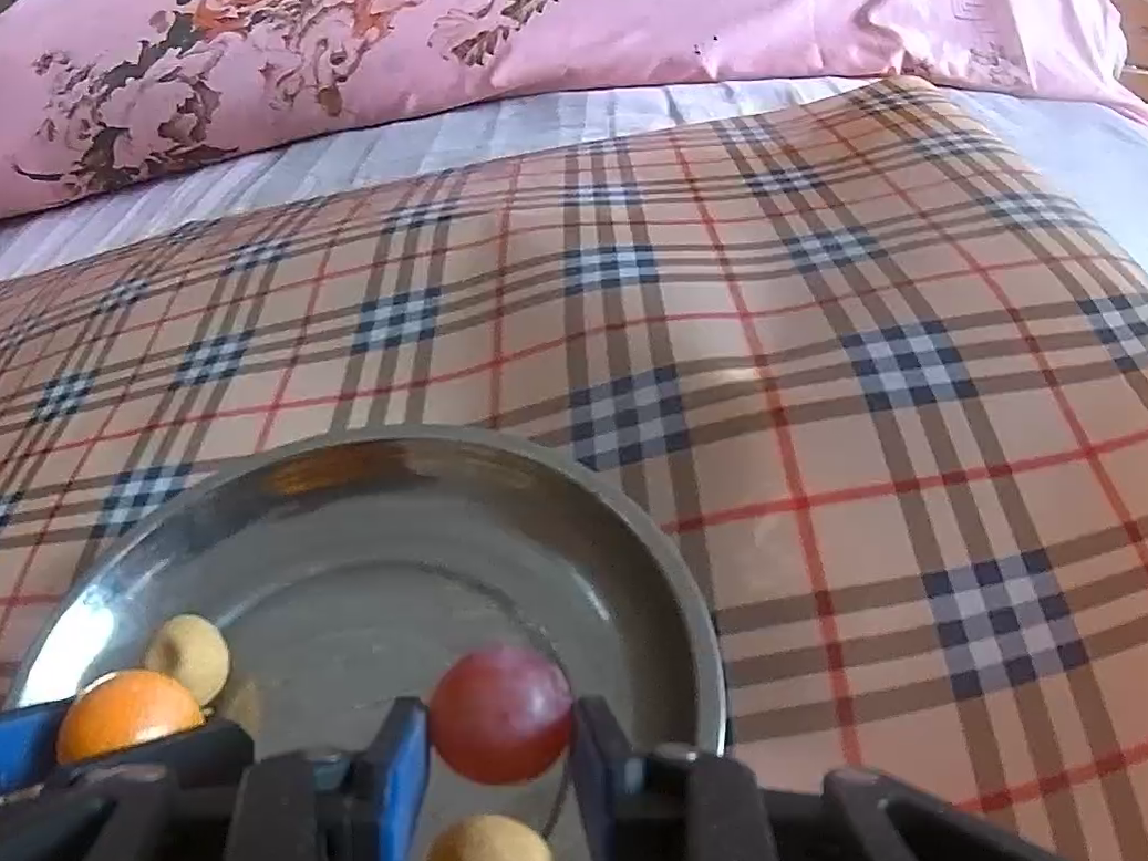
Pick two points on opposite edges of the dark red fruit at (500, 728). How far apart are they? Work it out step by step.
Physical size ≈ 2.4 cm
Edge pixels: (500, 645), (500, 784)
Apparent size = 784 - 645 = 139 px
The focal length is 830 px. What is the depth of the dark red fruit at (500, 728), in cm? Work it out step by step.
Depth = focal length × physical size / apparent size = 830 × 2.4 / 139 = 14.3 cm
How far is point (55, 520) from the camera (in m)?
0.323
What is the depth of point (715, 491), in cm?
24.9
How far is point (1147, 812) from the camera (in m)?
0.144
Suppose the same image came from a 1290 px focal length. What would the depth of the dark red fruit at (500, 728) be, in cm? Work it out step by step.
Depth = focal length × physical size / apparent size = 1290 × 2.4 / 139 = 22.3 cm
